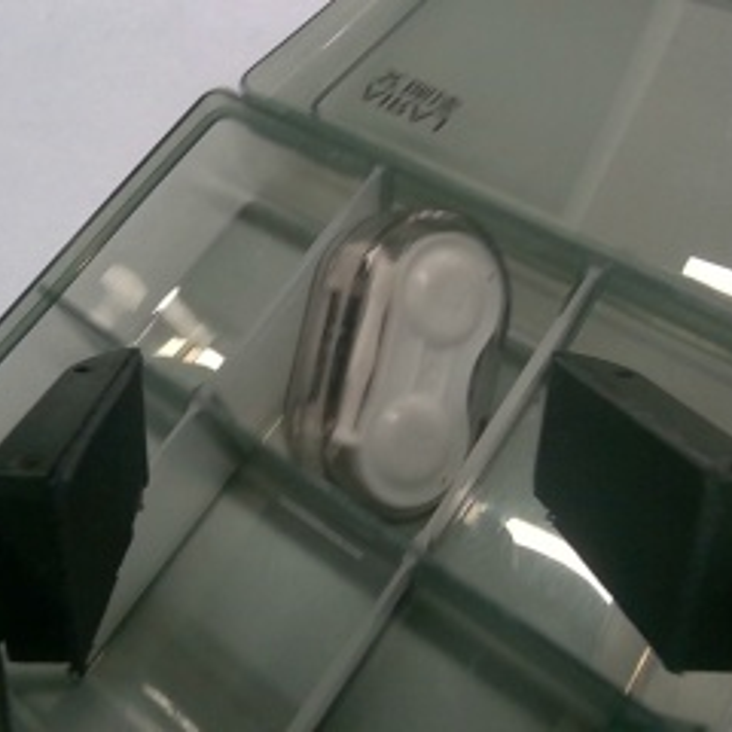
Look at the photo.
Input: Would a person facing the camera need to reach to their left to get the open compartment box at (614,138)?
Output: yes
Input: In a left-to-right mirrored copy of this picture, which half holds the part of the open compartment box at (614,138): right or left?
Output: left
